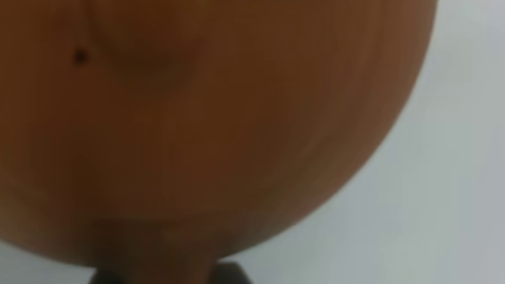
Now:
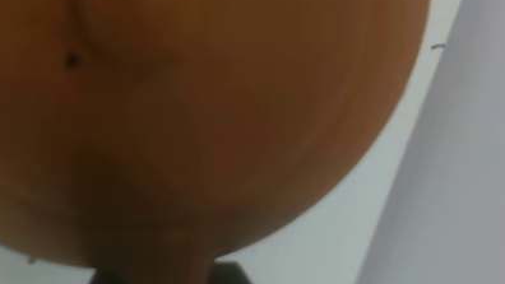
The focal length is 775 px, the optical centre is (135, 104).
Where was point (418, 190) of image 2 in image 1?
out of view
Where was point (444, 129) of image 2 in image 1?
out of view
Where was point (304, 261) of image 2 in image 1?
[429, 260]
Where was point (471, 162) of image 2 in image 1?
out of view
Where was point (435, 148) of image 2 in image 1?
out of view
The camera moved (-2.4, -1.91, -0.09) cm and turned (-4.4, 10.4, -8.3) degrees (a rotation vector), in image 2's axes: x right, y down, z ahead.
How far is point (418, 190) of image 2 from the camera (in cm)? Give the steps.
Match in image 1: out of view, so can't triangulate
Depth: about 45.5 cm
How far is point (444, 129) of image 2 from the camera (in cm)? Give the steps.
Match in image 1: out of view, so can't triangulate
Depth: about 43.9 cm
